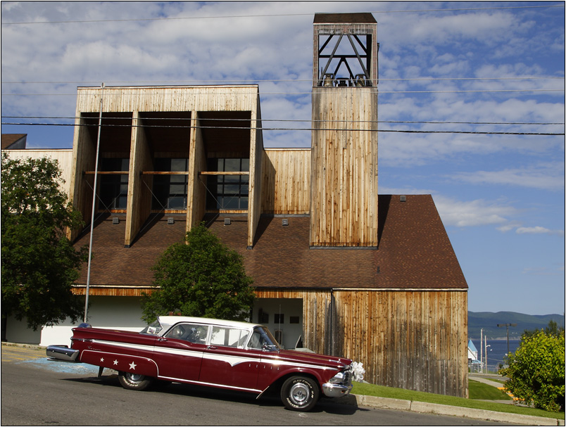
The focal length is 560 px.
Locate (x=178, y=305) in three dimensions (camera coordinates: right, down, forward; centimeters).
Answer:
(-353, 312, 1891)

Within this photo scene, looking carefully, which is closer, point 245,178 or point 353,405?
point 353,405

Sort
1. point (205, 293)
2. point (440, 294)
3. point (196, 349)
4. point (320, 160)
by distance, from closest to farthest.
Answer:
point (196, 349)
point (205, 293)
point (440, 294)
point (320, 160)

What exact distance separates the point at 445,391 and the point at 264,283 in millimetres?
8412

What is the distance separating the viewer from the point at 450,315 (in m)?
22.6

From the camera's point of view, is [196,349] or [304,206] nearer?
[196,349]

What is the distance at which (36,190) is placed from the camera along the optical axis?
18750 mm

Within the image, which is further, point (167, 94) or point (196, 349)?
point (167, 94)

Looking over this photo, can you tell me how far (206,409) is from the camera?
971cm

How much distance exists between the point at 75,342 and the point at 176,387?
2.30m

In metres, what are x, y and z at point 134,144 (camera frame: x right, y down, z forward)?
(-7.46, -3.46, 28.03)

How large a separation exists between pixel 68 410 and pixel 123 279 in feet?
51.4

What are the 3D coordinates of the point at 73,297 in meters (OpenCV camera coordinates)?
(-7.55, 3.02, 20.17)

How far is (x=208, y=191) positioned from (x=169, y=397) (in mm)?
21123

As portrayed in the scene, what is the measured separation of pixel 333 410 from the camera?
1102 cm

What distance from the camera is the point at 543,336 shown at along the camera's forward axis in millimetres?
16109

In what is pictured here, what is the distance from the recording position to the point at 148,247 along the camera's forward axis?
1062 inches

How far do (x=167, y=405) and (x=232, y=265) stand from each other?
33.7ft

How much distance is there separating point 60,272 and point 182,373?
9274mm

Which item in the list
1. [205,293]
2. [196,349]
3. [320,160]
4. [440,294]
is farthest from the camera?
[320,160]

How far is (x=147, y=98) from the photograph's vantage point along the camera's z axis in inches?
1101

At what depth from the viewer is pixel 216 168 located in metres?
31.8

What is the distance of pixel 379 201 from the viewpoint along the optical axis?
30734 millimetres
